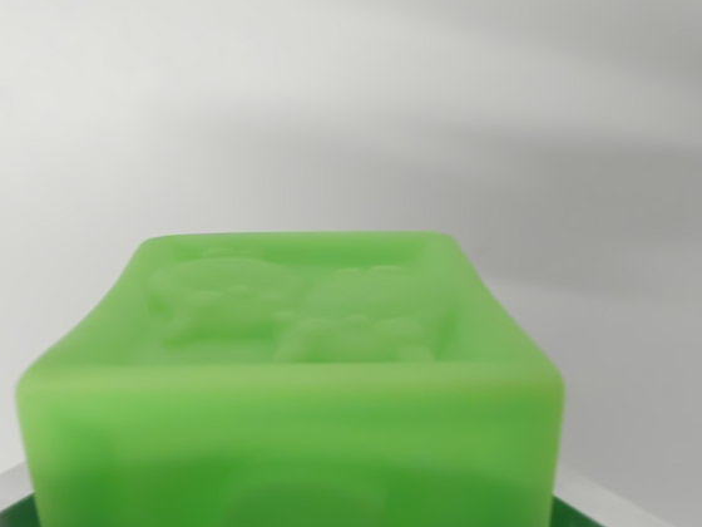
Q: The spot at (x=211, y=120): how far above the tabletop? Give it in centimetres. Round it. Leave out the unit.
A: 0
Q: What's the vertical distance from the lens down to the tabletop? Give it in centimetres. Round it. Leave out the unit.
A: 26
